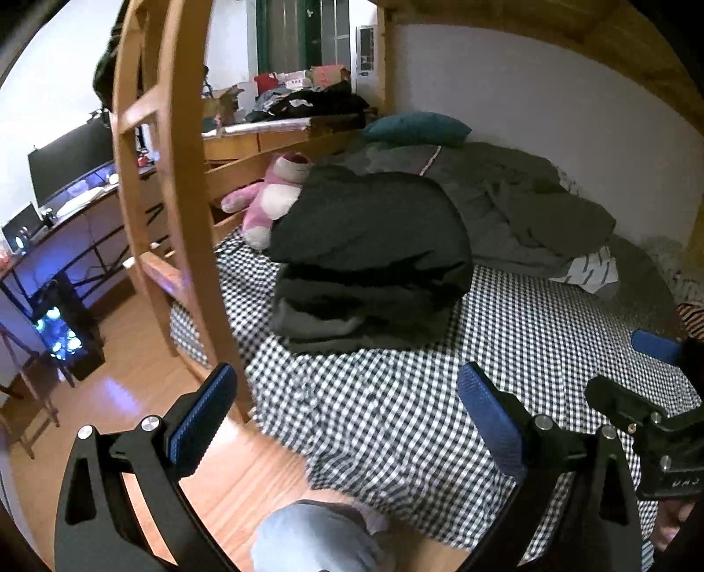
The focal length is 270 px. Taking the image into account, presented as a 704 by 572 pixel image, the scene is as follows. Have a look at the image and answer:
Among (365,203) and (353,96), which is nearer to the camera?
(365,203)

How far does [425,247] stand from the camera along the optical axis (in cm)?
28.2

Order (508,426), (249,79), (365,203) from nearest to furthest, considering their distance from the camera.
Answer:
(508,426)
(365,203)
(249,79)

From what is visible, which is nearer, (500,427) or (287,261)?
(500,427)

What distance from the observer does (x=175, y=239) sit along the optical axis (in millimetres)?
257

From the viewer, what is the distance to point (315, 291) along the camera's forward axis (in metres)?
0.358

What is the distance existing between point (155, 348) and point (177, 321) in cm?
79.9

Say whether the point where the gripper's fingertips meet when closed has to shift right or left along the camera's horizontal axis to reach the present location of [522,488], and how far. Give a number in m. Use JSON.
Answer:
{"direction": "right", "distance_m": 0.045}

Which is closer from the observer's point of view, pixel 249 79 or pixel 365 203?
pixel 365 203

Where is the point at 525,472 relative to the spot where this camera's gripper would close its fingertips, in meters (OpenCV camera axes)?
(0.049, 0.015, -0.081)

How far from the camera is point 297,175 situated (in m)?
0.650

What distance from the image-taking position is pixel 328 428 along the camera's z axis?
35.8cm

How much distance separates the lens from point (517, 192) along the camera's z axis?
0.641m

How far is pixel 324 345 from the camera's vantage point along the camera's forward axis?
402 mm

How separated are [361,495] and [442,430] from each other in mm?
168

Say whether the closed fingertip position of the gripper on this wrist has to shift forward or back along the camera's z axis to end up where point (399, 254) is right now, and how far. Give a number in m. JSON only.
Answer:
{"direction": "forward", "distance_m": 0.158}

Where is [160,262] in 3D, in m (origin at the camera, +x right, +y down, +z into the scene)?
(-0.326, -0.050, 0.386)

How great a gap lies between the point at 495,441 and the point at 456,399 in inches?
12.48

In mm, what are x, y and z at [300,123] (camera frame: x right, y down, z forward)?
(-187, -645, 889)

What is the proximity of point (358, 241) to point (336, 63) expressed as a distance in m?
1.742

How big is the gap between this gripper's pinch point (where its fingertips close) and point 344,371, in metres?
0.278

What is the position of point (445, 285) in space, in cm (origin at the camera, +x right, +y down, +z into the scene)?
(10.8, -0.7, 28.8)

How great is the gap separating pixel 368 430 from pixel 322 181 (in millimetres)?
367

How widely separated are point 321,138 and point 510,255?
727mm

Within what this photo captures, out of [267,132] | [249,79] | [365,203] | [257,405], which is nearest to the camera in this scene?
[365,203]

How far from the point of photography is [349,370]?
15.54 inches

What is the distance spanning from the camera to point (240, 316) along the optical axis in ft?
1.551
